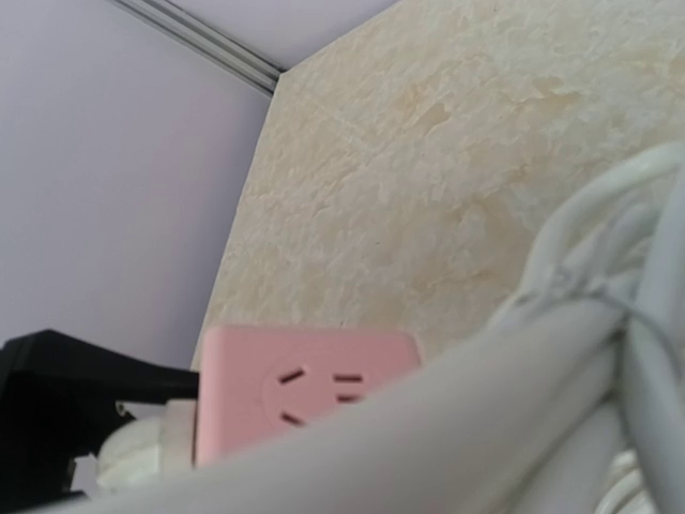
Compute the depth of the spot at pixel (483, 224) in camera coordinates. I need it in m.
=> 0.369 metres.
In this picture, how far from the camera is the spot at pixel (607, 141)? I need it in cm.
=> 31.1 centimetres or so.
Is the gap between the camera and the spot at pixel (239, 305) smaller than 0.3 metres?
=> no
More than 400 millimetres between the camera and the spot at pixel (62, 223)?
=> yes
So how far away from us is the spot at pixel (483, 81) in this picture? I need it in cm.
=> About 42.1 centimetres from the camera.
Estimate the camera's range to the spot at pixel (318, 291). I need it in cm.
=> About 49.2 centimetres from the camera.
